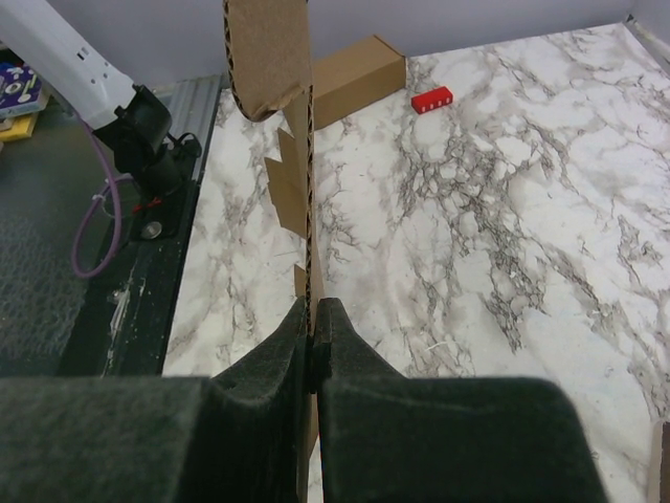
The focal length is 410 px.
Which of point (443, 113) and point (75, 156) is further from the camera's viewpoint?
point (75, 156)

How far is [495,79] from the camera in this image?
653 millimetres

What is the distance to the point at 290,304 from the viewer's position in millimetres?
480

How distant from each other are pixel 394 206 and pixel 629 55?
1.528 ft

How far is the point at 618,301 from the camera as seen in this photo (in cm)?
41.9

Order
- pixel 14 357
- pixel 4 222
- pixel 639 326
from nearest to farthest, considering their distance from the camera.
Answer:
pixel 639 326, pixel 14 357, pixel 4 222

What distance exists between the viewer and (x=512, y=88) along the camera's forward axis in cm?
63.3

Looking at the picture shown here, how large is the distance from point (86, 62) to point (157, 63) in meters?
0.35

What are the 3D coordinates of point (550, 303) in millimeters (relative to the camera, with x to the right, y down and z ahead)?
(223, 52, 429)

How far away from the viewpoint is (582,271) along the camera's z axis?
44.3cm

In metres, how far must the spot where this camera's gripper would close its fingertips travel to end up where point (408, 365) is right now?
0.29

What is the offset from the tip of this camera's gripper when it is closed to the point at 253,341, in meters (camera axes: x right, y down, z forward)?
(-0.086, 0.080, 0.312)

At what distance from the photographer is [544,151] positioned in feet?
1.80

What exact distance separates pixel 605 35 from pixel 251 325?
72.8cm

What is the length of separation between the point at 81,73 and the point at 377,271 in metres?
0.40

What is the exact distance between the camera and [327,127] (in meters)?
0.65

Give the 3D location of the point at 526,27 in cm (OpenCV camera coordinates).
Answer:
(33.8, -40.3, 72.9)

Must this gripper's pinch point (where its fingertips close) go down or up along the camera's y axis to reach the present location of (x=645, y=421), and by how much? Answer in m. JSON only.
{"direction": "down", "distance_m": 0.128}

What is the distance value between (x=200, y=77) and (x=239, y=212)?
1.260 feet

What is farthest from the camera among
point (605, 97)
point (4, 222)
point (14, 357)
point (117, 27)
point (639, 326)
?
point (117, 27)

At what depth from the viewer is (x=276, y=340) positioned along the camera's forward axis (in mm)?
102

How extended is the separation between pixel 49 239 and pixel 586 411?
0.71 m

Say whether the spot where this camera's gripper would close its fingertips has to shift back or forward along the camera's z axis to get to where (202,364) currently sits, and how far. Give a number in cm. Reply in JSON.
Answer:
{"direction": "forward", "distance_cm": 30.5}

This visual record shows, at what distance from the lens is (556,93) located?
0.61 meters

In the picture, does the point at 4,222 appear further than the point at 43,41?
Yes

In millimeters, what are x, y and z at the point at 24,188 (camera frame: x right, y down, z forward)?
(-527, -110, 687)
